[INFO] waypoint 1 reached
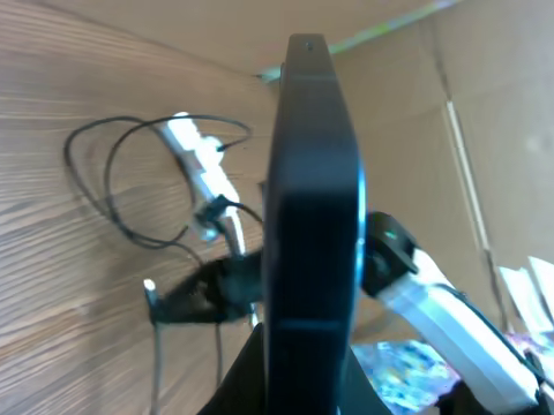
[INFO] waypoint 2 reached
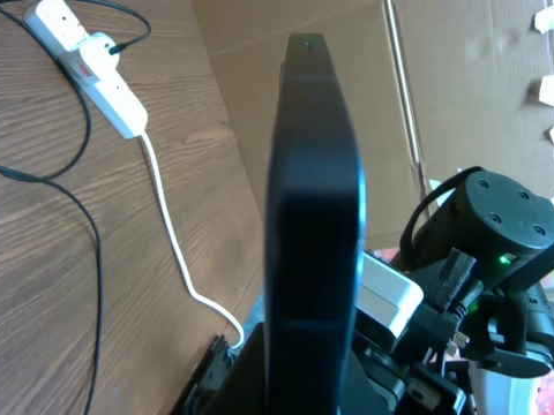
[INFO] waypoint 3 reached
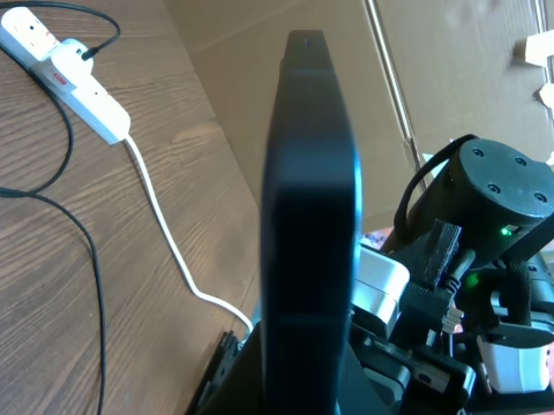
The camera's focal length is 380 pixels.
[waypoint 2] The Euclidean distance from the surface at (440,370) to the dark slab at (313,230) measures 19.6 cm.
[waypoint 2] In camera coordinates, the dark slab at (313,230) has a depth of 4.4 cm.
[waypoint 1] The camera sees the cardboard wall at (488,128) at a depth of 89.6 cm.
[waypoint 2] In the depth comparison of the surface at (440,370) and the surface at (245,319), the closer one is the surface at (440,370).
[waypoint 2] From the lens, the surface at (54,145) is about 47.5 cm away.
